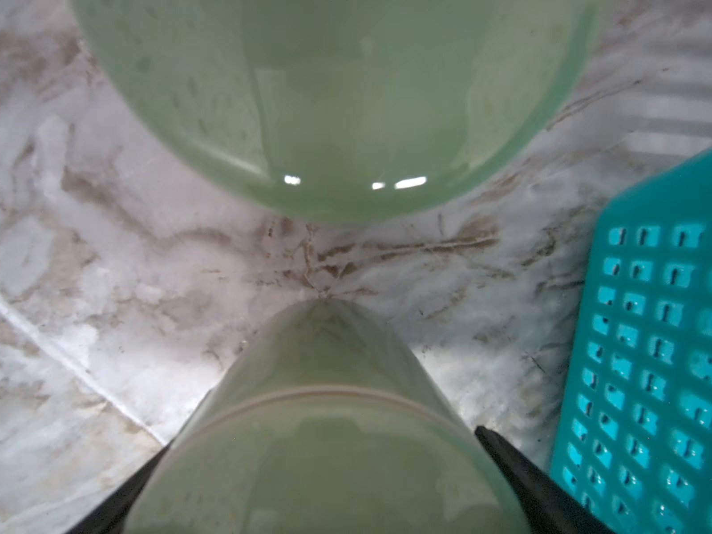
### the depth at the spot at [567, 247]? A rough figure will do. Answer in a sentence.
From the viewpoint of this photo, the spot at [567, 247] is 14 centimeters away.

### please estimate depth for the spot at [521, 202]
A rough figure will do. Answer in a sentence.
Looking through the camera, the spot at [521, 202] is about 13 centimeters away.

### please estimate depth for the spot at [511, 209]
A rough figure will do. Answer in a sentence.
Measured from the camera, the spot at [511, 209] is 13 centimeters away.

